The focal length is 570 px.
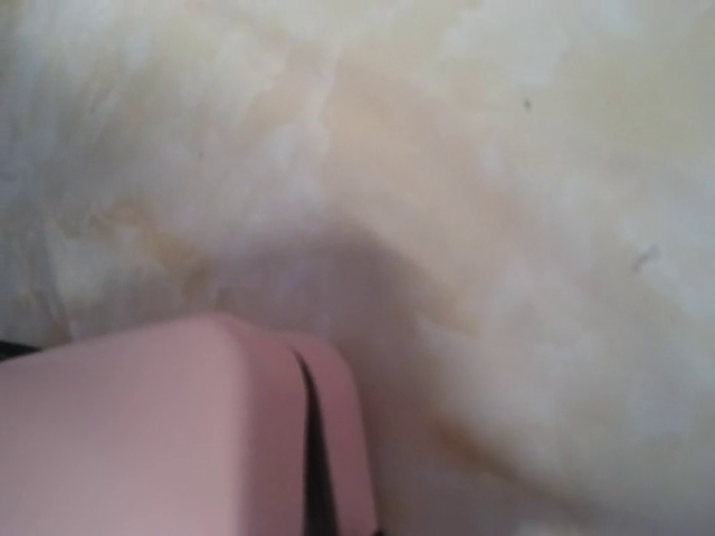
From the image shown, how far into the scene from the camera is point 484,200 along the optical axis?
0.11 meters

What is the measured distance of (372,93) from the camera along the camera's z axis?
0.12 metres

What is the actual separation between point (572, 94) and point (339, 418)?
0.243 ft

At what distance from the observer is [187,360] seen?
0.09m

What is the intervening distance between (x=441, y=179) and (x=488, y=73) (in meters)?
0.02

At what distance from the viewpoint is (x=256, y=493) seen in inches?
3.07

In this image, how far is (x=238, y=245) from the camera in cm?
13.8

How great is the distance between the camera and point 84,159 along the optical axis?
0.582 ft

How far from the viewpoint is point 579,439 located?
0.307 feet

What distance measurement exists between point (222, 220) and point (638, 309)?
0.319ft

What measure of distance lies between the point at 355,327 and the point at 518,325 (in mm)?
34

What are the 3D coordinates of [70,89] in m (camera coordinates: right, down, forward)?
(-0.102, -0.065, 0.189)

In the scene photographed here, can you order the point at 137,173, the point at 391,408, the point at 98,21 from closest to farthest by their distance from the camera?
the point at 391,408
the point at 137,173
the point at 98,21

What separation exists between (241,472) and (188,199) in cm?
9.0

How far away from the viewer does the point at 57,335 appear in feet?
0.57

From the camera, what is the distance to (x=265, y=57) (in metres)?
0.14

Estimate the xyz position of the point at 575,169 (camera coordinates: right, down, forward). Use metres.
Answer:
(0.041, -0.018, 0.100)

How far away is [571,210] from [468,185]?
21 mm

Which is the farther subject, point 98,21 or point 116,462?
point 98,21

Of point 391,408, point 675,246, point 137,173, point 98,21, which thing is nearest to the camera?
point 675,246

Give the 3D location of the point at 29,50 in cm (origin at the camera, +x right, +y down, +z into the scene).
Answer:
(-13.6, -9.2, 21.2)

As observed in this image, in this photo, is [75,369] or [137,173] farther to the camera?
[137,173]
